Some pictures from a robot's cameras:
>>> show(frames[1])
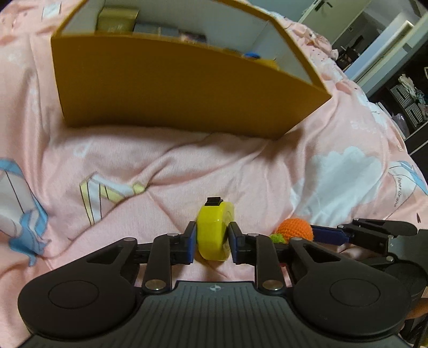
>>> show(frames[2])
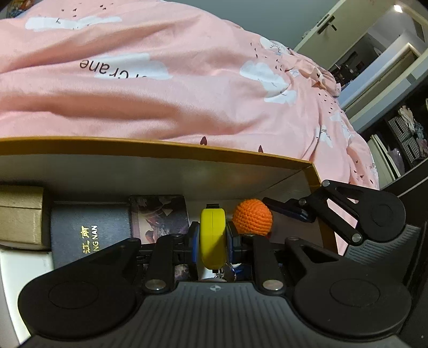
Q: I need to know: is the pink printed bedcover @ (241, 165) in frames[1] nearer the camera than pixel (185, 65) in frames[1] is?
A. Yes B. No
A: B
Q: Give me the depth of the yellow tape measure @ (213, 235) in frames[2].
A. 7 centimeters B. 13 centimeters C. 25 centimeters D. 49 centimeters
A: B
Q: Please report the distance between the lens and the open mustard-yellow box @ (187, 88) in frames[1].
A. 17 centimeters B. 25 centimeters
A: A
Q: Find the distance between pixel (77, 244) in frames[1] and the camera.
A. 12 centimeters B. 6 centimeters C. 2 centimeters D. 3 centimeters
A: A
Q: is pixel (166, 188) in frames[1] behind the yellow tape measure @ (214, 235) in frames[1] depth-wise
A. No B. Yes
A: B
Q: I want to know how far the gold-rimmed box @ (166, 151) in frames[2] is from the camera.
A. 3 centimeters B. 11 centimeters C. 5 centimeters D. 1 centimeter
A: B
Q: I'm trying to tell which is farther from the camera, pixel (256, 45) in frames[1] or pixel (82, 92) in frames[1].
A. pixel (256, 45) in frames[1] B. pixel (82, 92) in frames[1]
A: A
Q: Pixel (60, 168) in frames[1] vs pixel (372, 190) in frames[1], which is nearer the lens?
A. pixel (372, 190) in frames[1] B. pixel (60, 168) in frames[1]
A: B
